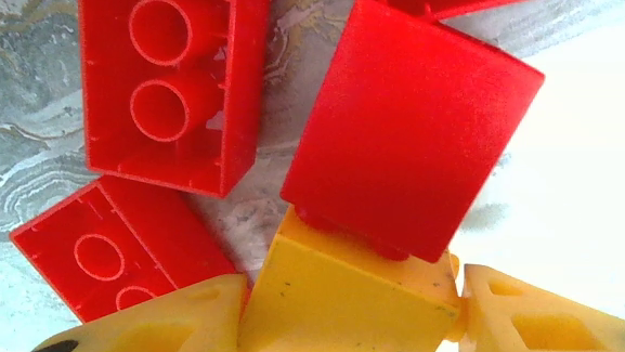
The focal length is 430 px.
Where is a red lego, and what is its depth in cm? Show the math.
Pixel: (420, 106)
Endpoints: (369, 239), (453, 30)
Span in pixels = √((453 − 369)² + (239 − 30)²) = 225 px
True span ≈ 3.9 cm
Distance from the camera = focal length × true span ÷ span in pixels = 430 × 3.9 ÷ 225 = 7.5 cm
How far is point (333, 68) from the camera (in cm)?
6.8
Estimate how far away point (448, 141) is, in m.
0.069
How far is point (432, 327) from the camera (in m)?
0.079
